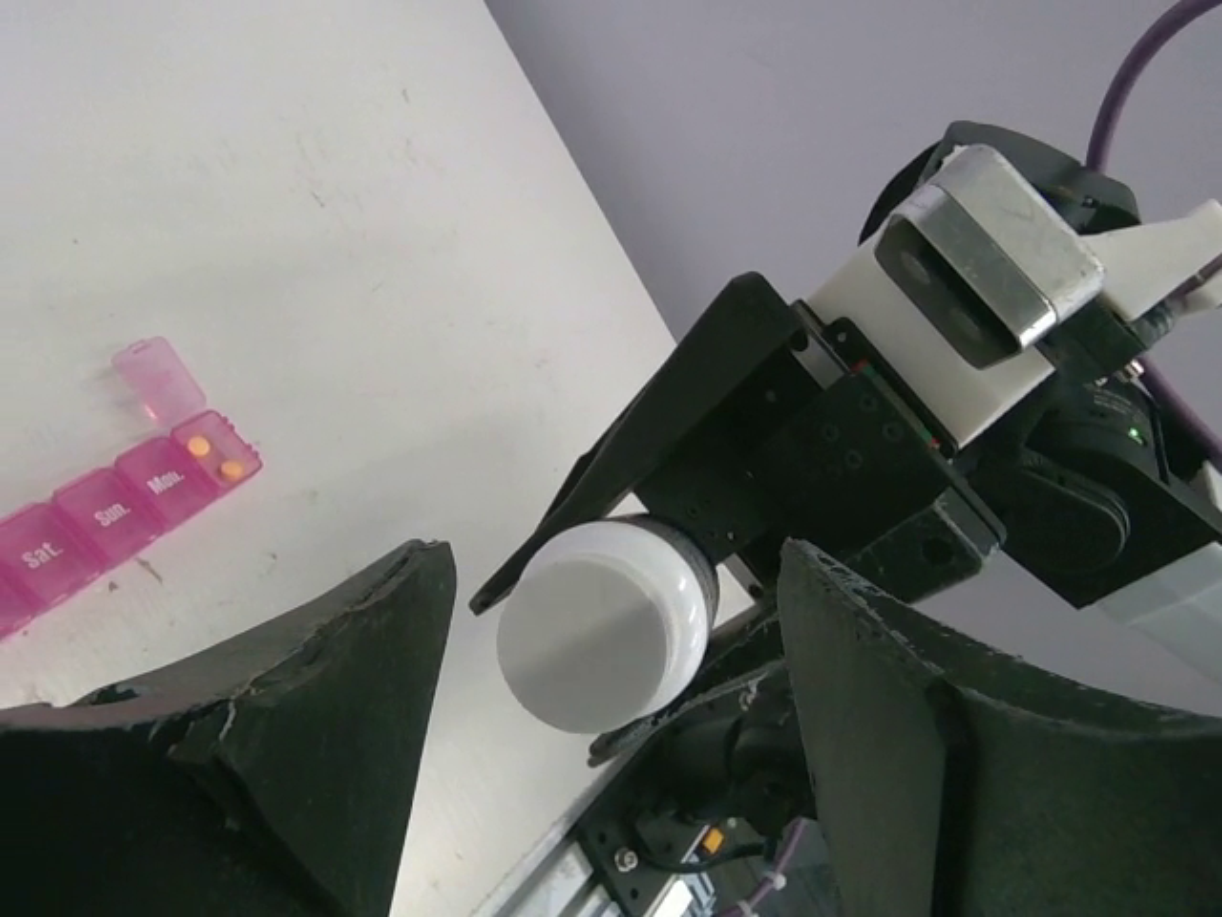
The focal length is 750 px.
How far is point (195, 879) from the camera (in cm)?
6.5
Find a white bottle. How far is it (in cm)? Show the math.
Pixel: (608, 616)
Opposite edges: (520, 581), (696, 669)
Apparent span = sqrt((696 - 520)^2 + (669 - 581)^2) = 197 px
Actual span: about 4.4 cm
Distance from the camera = focal length * actual span / apparent span = 750 * 4.4 / 197 = 16.8 cm
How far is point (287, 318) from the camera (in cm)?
44.2
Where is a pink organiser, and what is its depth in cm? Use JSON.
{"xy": [62, 543], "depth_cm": 30.8}
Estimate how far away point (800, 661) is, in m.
0.128
